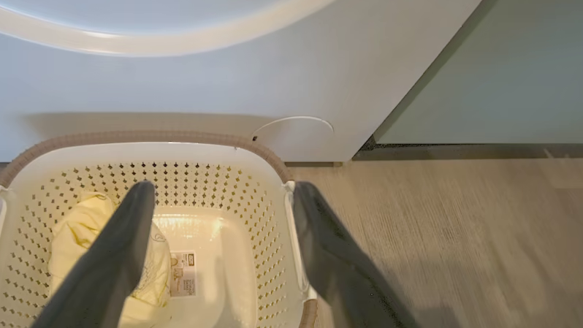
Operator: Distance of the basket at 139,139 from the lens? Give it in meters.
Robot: approximately 0.356 m
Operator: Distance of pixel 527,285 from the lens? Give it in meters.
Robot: approximately 0.577 m
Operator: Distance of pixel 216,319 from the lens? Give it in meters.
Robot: approximately 0.422 m
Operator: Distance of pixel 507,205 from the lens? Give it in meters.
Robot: approximately 0.642 m
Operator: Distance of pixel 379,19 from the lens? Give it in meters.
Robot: approximately 0.310 m
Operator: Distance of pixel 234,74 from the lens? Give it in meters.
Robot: approximately 0.340 m
